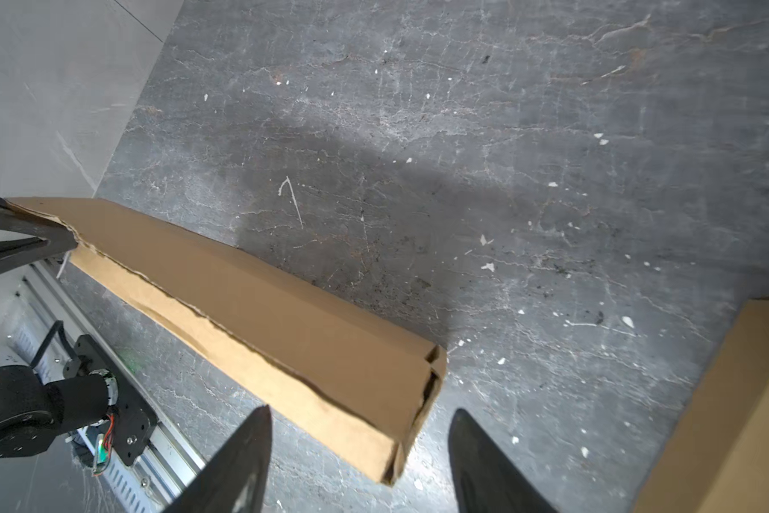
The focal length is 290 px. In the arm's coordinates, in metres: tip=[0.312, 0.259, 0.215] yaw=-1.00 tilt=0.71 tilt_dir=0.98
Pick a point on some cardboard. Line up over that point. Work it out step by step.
Cardboard: pixel (690, 487)
Going straight down, the gripper lands at: (422, 347)
Offset right in the image ≈ 0.171 m
Offset up in the image ≈ -0.072 m
Image right, in the arm's axes = (cos(yaw), sin(yaw)) = (cos(-1.00), sin(-1.00)) = (0.540, -0.841)
Image up, in the arm's axes = (-sin(yaw), cos(yaw)) = (0.841, 0.540)
Move = offset right · image right + offset up · image up = 0.171 · (0.540, -0.841) + (-0.072) · (0.841, 0.540) = (0.032, -0.183) m
New position = tip + move = (0.312, 0.259) + (0.032, -0.183) = (0.344, 0.076) m
Distance to move = √(0.032² + (-0.183)²) = 0.186 m
Lined up to begin with (within 0.02 m)? 0.186 ≥ 0.02, so no
